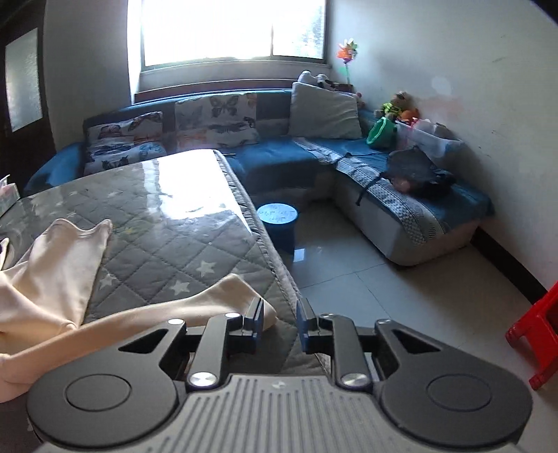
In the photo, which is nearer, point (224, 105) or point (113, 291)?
point (113, 291)

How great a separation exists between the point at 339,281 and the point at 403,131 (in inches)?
44.56

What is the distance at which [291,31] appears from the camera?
2212mm

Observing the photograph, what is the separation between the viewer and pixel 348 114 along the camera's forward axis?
191.1 centimetres

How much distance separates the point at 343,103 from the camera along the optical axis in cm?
190.9

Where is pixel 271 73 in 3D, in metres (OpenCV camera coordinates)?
(-0.079, -1.768, 2.320)

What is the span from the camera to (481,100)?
3.454 ft

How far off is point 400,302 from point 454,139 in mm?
1175

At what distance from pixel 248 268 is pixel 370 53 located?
8.199 ft

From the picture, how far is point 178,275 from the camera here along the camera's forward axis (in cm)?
28.4

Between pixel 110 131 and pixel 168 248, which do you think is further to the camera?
pixel 110 131

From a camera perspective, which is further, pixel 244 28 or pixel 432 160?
pixel 244 28

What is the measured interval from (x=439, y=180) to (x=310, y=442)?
4.594ft

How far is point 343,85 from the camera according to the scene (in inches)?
83.03

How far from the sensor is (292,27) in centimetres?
218.7

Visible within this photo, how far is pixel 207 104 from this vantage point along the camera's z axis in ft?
5.386

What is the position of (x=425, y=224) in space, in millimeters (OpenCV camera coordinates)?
(656, -77, 1033)
